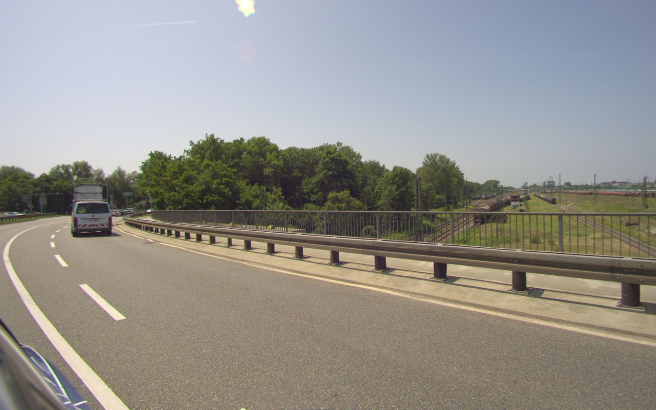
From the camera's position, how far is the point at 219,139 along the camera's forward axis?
73.4m

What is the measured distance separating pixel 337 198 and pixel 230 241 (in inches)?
1942

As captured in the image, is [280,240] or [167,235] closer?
[280,240]

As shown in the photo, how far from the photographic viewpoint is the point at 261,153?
3020 inches

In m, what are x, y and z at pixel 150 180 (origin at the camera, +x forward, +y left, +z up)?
(63.54, 32.06, 4.24)

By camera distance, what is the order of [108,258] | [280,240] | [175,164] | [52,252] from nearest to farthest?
[280,240] → [108,258] → [52,252] → [175,164]

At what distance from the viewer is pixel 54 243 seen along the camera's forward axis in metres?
15.4

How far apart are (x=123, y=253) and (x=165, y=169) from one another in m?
52.7

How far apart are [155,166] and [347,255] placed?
63069mm

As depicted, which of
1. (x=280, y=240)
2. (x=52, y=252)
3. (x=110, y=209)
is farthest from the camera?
(x=110, y=209)

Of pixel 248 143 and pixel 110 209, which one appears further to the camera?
pixel 248 143

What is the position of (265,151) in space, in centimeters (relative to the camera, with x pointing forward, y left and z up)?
(7633, 1282, 1146)

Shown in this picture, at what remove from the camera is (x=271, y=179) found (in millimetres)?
74052

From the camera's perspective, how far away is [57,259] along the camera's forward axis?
10.3 metres

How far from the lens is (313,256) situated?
9.17 m

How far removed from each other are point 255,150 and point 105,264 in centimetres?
6875

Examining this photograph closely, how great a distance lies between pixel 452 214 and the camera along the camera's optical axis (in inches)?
347

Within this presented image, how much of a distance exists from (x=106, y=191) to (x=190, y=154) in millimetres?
45469

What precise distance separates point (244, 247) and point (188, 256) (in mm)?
1790

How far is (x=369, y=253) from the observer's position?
694 centimetres

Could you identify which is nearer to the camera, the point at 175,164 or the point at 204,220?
the point at 204,220

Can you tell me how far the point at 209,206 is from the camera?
52.9 metres

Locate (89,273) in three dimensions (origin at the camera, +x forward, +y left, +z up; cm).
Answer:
(793, 542, -158)
